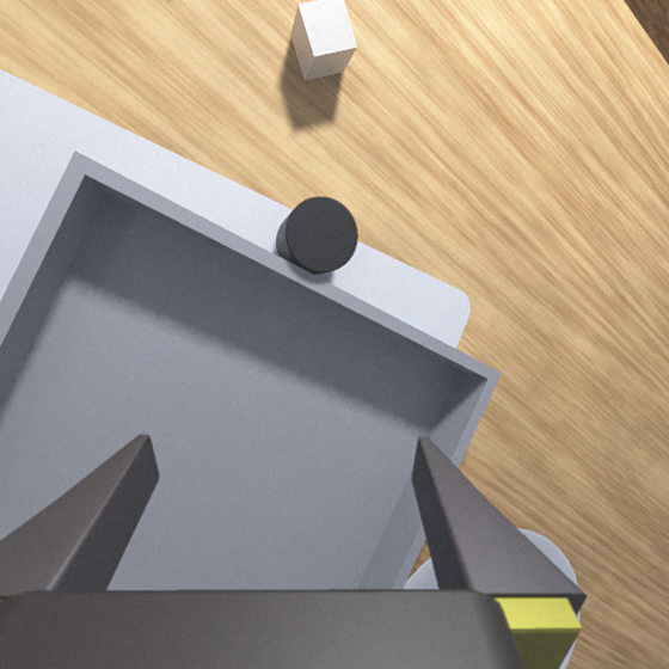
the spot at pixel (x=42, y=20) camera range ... 7.8 in
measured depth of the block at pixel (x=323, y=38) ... 8.3 in
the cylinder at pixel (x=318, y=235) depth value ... 8.1 in
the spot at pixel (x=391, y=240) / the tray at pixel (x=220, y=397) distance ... 5.8 in
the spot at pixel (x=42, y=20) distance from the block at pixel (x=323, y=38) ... 5.6 in
